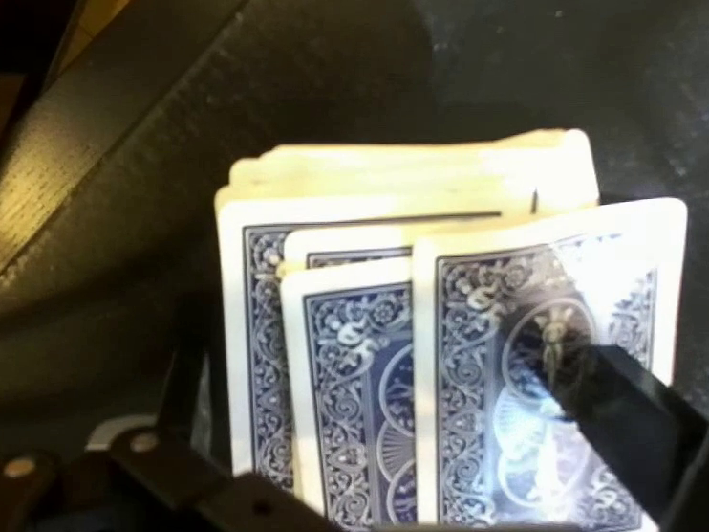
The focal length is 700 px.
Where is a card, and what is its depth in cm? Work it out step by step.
Location: (346, 303)
Endpoints: (292, 401), (412, 392)
Span in pixels = √((412 - 292)² + (401 - 392)²) = 120 px
Actual span ≈ 2.7 cm
Distance from the camera = focal length × actual span / span in pixels = 700 × 2.7 / 120 = 15.8 cm
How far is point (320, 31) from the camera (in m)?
0.141
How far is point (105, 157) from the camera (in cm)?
14.9
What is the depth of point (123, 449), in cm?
11.2
